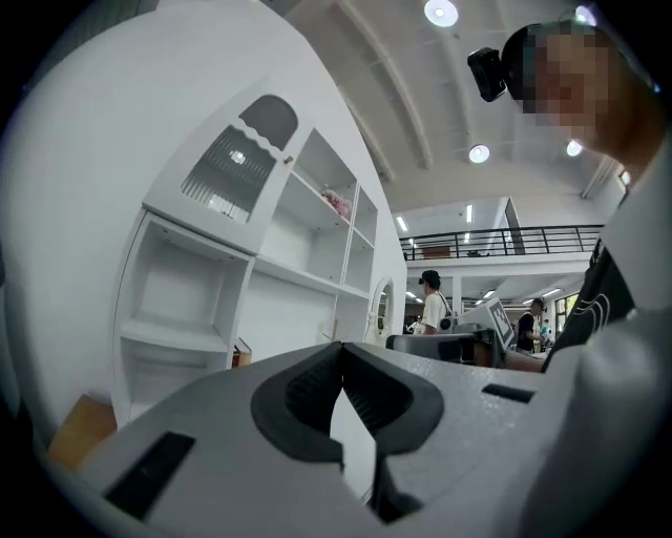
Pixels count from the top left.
[INFO] depth to the surface at 395,127: 3.510 meters
[INFO] farther from camera (the surface at 414,254 vs the surface at 316,162): the surface at 414,254
[INFO] camera depth of the surface at 219,366: 0.339 meters
[INFO] nearer to lens (the surface at 458,223 / the surface at 191,285): the surface at 191,285
[INFO] the surface at 204,337 z distance from camera: 0.317 meters
[INFO] the surface at 316,162 → the surface at 191,285 length: 0.811 meters
[INFO] straight-line distance the surface at 458,223 to the surface at 219,366: 7.025 meters
[INFO] 3D dist the surface at 414,254 to the surface at 204,337: 4.961 meters
